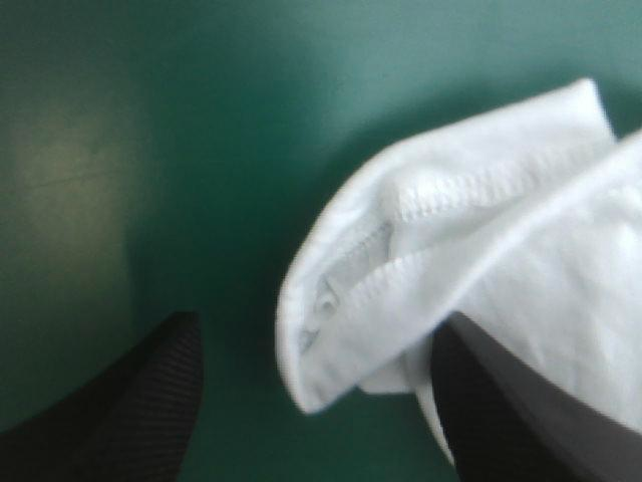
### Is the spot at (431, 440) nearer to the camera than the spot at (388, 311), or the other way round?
the spot at (388, 311)

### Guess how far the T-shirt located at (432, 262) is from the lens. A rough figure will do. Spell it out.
twelve centimetres

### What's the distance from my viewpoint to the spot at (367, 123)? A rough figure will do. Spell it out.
twelve centimetres

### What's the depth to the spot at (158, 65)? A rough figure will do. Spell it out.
twelve centimetres

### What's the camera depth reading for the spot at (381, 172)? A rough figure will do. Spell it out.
twelve centimetres

